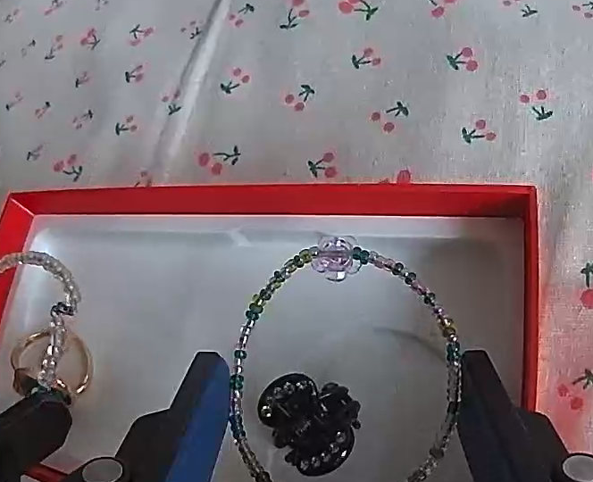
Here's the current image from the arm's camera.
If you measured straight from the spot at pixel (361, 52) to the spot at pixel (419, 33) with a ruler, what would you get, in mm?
26 mm.
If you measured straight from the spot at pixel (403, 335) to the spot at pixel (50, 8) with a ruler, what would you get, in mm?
321 mm.
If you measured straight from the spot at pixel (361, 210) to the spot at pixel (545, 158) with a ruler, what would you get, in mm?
80 mm.
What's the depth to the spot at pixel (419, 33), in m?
0.208 m.
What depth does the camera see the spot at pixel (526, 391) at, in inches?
4.4 in.
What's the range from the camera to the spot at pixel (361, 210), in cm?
14.9 cm.
